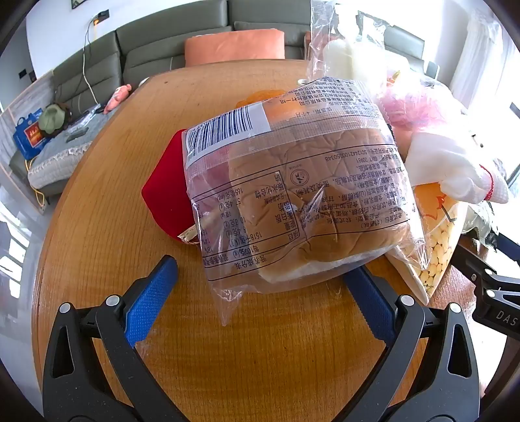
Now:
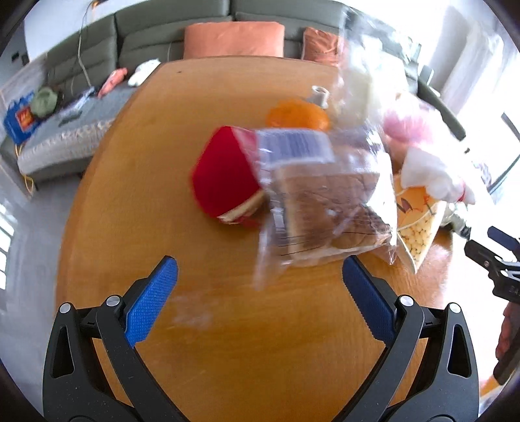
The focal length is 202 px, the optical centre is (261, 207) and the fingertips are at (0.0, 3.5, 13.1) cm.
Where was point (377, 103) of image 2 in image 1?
[363, 78]
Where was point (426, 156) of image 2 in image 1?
[436, 141]
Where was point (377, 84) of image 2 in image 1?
[359, 57]
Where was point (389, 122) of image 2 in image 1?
[386, 104]
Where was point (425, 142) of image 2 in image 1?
[434, 124]
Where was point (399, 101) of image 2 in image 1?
[397, 80]
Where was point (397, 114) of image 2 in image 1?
[393, 93]
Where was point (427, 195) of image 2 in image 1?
[442, 195]
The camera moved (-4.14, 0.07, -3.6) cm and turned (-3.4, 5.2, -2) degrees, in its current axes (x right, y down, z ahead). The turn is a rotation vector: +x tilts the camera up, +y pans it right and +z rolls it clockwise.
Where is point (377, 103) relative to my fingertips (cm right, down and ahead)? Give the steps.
In image 1: (363, 78)
Lens distortion: large, but it mostly cancels out here
Corrected for the turn = (363, 78) rotated by (3.4, -5.2, 2) degrees = (349, 70)
Disparity in y = 70 - 103 = -33 px
Pixels from centre = 70 - 207 = -137 px
Depth = (focal length · move down - pixels from centre · move ahead) / disparity = (202 · 0.07 - (-137) · (-3.6)) / (-33) = (14.14 - 493.2) / (-33) = -479.06 / (-33) = 14.5 cm
Right of the camera ≈ 10.8 cm
Down from the camera ≈ -9.6 cm
From the fingertips = (right, down, depth) - fingertips = (10.8, -9.6, 14.5) - (0.0, 3.5, 13.1) = (10.8, -13.1, 1.4) cm
Between the fingers? no
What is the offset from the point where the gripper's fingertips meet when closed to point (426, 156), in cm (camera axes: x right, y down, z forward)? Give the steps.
In image 1: (436, 141)
Lens distortion: large, but it mostly cancels out here
Corrected for the turn = (436, 141) rotated by (3.4, -5.2, 2) degrees = (411, 138)
Disparity in y = 138 - 156 = -18 px
Pixels from centre = 138 - 207 = -69 px
Depth = (focal length · move down - pixels from centre · move ahead) / disparity = (202 · 0.07 - (-69) · (-3.6)) / (-18) = (14.14 - 248.4) / (-18) = -234.26 / (-18) = 13.0 cm
Right of the camera ≈ 14.7 cm
Down from the camera ≈ -4.5 cm
From the fingertips = (right, down, depth) - fingertips = (14.7, -4.5, 13.0) - (0.0, 3.5, 13.1) = (14.7, -8.0, -0.1) cm
Between the fingers? no
